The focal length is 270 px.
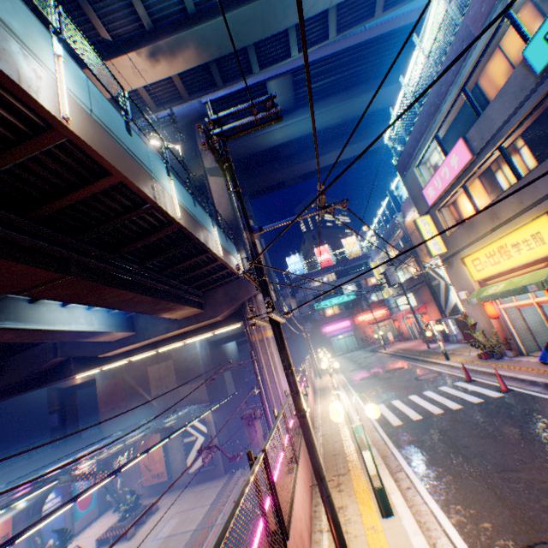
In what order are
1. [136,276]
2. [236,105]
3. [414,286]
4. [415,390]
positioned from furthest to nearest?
[414,286] → [236,105] → [415,390] → [136,276]

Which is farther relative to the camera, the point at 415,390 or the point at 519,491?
the point at 415,390

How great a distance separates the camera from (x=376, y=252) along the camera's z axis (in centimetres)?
3728

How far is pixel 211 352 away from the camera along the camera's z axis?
33281 millimetres

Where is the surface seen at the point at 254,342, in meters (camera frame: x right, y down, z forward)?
(-1.37, 4.86, 19.55)

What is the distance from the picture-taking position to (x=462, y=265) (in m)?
14.9

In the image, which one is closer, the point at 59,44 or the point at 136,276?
the point at 59,44

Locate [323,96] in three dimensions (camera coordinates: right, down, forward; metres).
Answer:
(4.96, -17.90, 27.61)

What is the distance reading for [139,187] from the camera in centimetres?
838

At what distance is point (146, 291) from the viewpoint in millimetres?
13375

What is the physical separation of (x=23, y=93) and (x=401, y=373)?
2115 cm

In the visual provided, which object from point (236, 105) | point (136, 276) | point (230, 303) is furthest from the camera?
point (236, 105)

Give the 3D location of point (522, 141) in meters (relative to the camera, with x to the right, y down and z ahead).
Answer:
(9.12, -4.85, 10.05)

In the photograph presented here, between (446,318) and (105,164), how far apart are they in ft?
81.5

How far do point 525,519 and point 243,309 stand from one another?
55.5ft

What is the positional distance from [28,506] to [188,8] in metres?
36.4

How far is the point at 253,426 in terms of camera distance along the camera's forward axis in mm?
13414

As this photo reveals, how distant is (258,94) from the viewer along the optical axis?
83.7ft

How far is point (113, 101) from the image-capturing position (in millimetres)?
20891

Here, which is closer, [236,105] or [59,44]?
[59,44]

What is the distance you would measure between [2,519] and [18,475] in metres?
2.53

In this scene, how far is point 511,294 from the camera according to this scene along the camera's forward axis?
1108cm

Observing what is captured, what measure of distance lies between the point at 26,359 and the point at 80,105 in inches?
907
